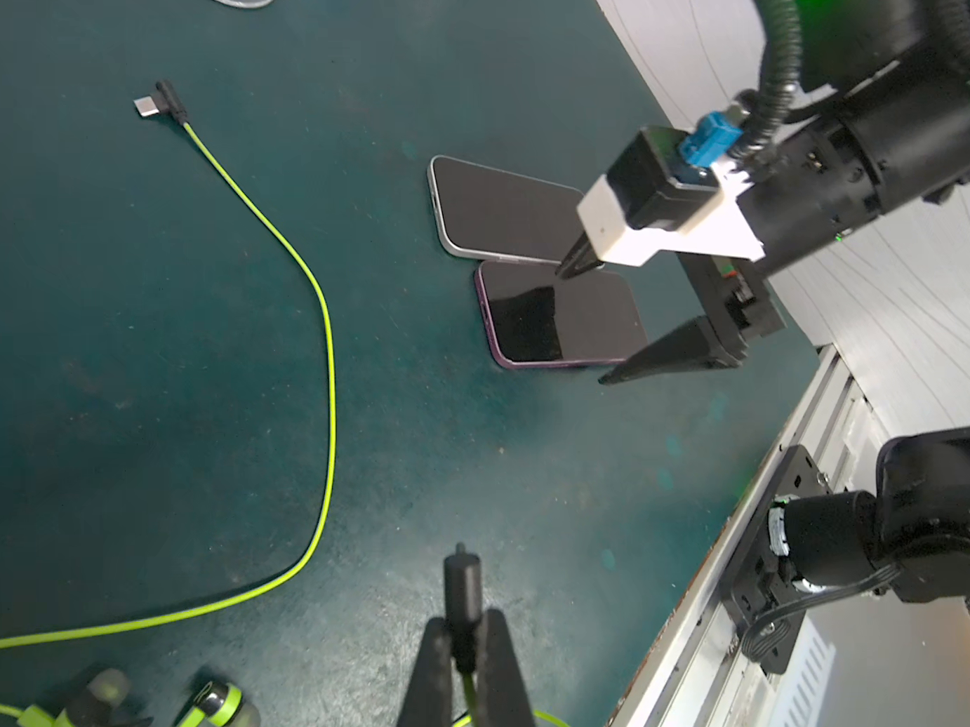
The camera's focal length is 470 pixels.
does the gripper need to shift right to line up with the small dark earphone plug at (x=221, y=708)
No

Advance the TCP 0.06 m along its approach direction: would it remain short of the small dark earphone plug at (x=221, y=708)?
No

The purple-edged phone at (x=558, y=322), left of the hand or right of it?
Right

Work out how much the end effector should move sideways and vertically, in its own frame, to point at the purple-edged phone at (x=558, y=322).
Right: 0.074 m / down: 0.029 m

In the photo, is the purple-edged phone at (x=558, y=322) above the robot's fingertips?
Yes

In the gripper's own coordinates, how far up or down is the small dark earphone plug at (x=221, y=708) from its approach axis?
Down: 0.087 m

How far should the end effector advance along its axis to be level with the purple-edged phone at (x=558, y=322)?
0.255 m

